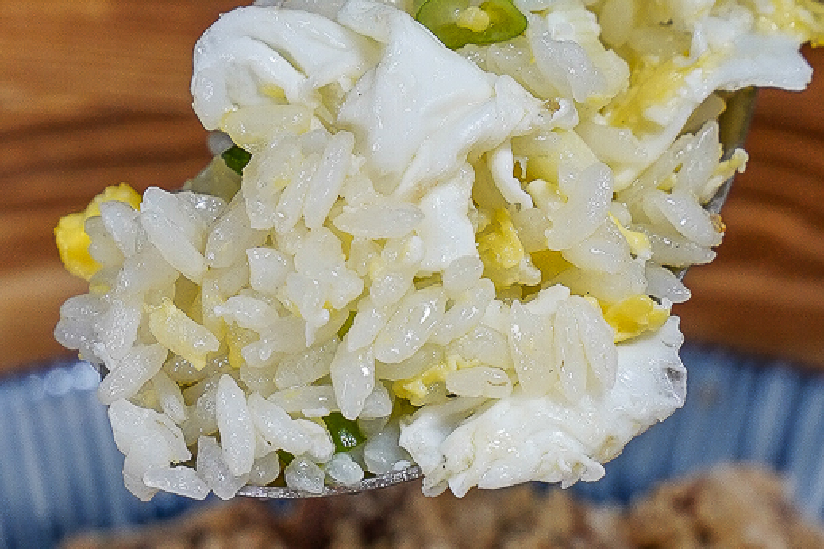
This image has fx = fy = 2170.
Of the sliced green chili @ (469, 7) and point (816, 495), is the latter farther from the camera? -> yes
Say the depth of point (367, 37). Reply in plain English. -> Close to 215 mm.
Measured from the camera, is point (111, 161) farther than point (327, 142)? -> yes
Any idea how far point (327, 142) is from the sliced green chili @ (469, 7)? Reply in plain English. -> I'd say 21 mm.
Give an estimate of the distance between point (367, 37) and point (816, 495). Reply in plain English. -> The distance is about 117 mm.
